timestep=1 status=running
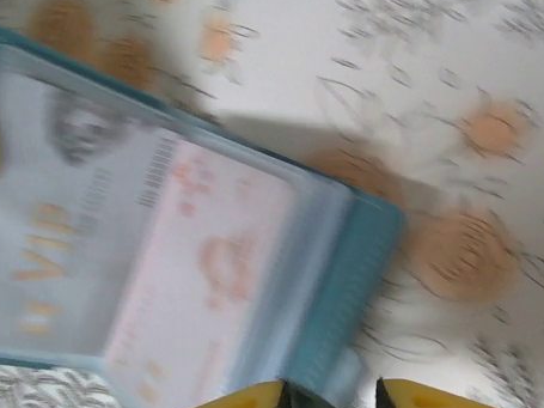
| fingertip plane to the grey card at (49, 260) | 6.2cm |
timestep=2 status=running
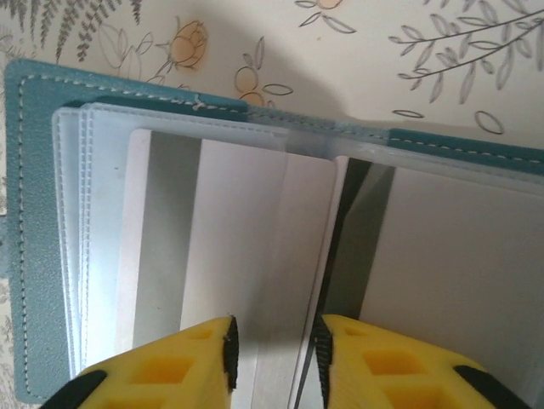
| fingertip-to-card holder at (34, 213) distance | 7.6cm |
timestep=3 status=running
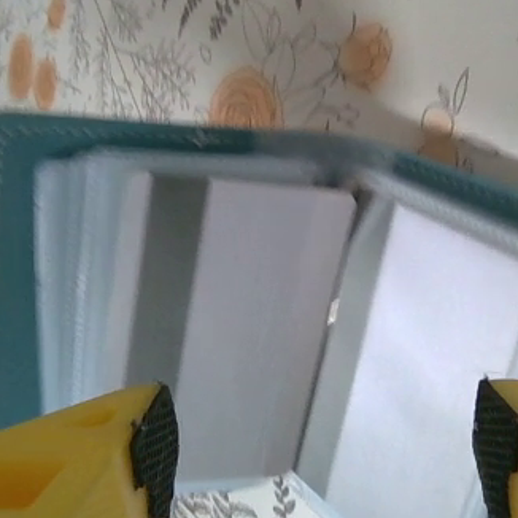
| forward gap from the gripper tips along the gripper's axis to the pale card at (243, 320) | 5.1cm |
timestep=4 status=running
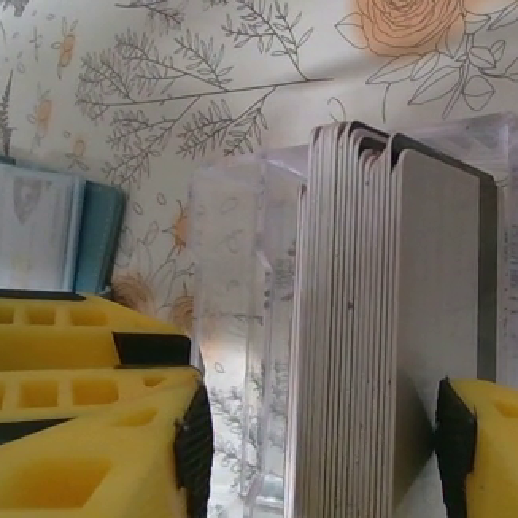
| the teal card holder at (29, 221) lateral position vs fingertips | 13.4cm left |
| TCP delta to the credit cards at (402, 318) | 1.3cm right, 0.7cm up and 1.3cm forward |
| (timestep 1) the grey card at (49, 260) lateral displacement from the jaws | 9.1cm left |
